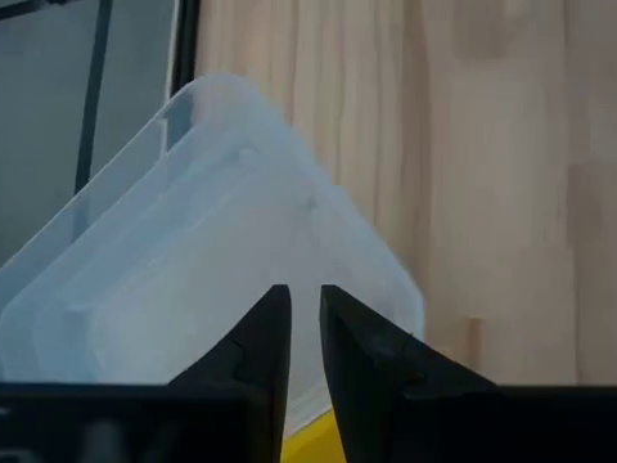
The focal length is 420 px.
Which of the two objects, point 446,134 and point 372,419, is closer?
point 372,419

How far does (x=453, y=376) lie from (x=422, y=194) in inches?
13.99

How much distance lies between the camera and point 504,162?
0.389 m

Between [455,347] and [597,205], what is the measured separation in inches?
6.54

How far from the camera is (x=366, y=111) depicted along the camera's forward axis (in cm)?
43.3

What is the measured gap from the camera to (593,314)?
353 millimetres

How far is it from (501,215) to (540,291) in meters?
0.071

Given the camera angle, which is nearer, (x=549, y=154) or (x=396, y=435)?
(x=396, y=435)

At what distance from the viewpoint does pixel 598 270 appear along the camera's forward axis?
0.357 metres

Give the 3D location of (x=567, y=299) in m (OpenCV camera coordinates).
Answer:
(0.212, 0.056, 0.359)

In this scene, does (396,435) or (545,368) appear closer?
(396,435)

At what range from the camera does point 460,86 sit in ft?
1.347

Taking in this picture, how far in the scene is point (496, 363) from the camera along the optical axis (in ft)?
1.199

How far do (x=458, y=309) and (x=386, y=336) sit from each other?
0.329 metres

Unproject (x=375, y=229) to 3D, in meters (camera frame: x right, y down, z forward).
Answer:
(0.064, -0.002, 0.412)

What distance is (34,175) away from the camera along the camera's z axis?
1.738m

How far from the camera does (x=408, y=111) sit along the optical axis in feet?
1.382

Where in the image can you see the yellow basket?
[302,443]
